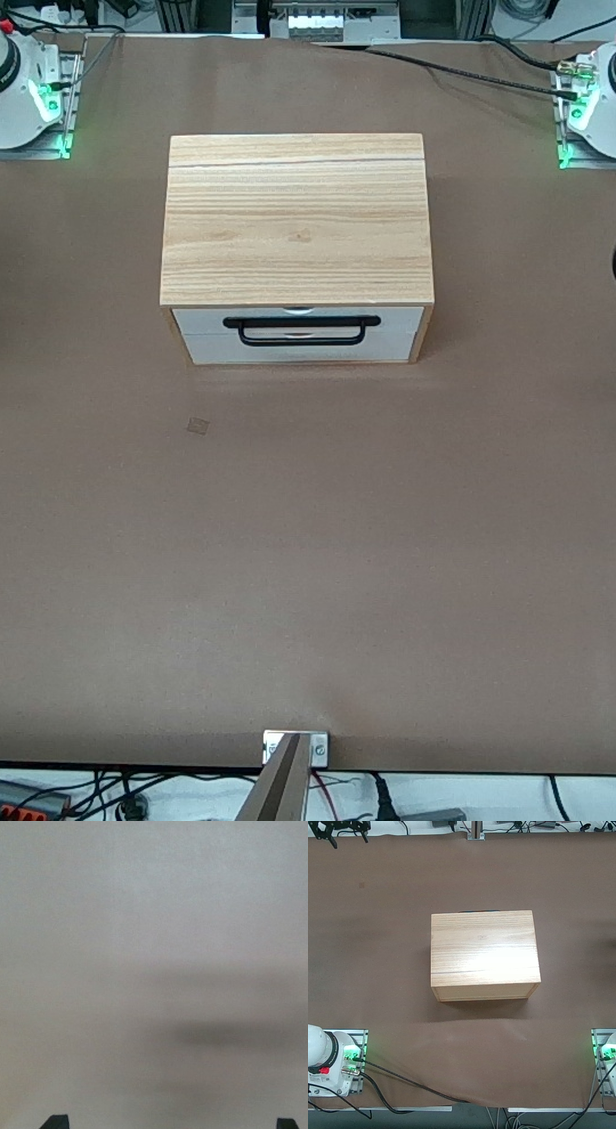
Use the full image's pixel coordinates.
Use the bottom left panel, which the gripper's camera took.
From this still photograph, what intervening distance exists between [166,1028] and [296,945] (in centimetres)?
23.9

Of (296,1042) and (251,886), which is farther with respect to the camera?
(296,1042)

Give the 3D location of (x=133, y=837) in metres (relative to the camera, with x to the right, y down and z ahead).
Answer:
(-0.028, -0.193, 0.515)

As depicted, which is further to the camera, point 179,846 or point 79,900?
point 79,900

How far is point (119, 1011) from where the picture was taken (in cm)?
57.1

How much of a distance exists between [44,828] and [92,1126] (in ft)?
1.597

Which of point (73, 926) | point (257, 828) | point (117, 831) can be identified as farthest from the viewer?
point (73, 926)

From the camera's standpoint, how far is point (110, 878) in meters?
0.532

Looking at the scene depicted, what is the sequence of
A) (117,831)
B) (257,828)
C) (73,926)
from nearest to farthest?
1. (257,828)
2. (117,831)
3. (73,926)

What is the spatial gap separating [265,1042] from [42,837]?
45.4cm

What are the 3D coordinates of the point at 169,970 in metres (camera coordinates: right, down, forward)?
(0.025, -0.007, 0.545)

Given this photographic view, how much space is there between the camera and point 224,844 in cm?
49.5

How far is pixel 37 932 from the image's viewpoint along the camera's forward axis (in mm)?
567

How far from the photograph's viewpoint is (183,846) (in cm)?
50.6

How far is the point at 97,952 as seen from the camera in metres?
0.558

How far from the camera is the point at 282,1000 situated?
0.524m

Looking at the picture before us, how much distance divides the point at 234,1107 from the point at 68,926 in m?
0.398

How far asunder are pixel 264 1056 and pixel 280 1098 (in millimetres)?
83

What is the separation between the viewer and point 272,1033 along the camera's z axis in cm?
53.6

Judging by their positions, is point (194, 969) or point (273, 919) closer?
point (273, 919)

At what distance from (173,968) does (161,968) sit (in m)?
0.018

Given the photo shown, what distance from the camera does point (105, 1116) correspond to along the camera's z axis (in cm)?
61.6

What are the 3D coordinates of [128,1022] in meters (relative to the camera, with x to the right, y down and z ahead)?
(-0.040, 0.076, 0.573)
